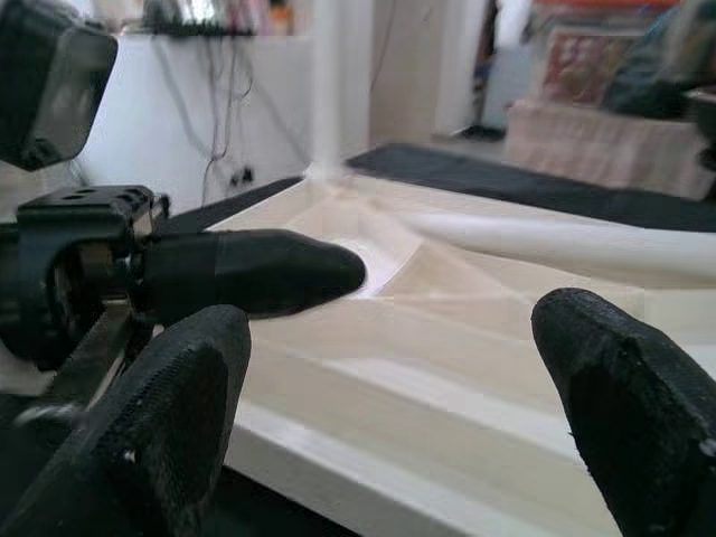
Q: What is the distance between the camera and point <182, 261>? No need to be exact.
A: Roughly 0.15 meters.
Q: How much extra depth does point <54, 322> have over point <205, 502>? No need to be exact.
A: Roughly 0.05 meters.
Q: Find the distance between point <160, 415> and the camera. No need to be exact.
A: Roughly 0.06 meters.
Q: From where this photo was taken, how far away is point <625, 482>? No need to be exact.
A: Roughly 0.07 meters.
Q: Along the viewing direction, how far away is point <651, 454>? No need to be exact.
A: Roughly 0.06 meters.
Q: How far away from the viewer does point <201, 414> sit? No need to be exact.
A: Roughly 0.07 meters.
